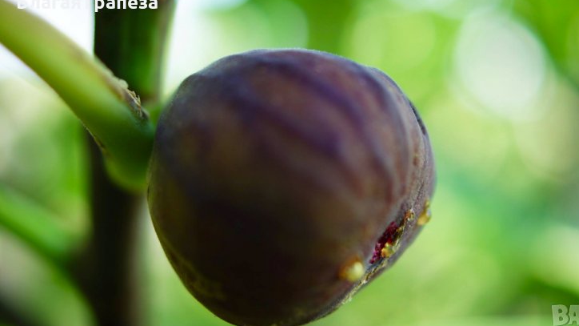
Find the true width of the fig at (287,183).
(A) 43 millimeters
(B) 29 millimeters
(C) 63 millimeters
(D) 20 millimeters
(A)
